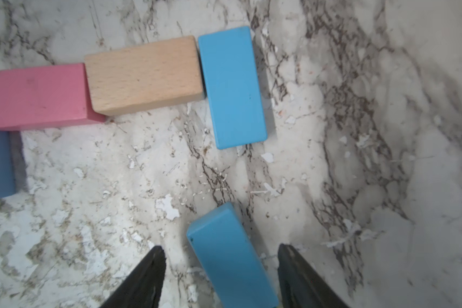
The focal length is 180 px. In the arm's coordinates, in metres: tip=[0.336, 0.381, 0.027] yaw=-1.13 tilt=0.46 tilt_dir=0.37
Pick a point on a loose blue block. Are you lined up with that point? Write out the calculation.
Loose blue block: at (229, 256)
Where the gripper would land: (218, 253)
Error right in the picture ~ 0.006 m
Error up in the picture ~ -0.002 m
Picture right, in the arm's axes = (cos(yaw), sin(yaw)) = (cos(-1.13), sin(-1.13)) = (0.427, -0.904)
Picture up, in the arm's axes = (-sin(yaw), cos(yaw)) = (0.904, 0.427)
Move = error right * picture right + error up * picture up = 0.006 * (0.427, -0.904) + (-0.002) * (0.904, 0.427) = (0.001, -0.006) m
Target = tip + move = (0.336, 0.381) + (0.001, -0.006) = (0.337, 0.375) m
Distance to move = sqrt(0.001**2 + (-0.006)**2) = 0.006 m
Lined up (within 0.02 m)? 0.006 < 0.02, so yes
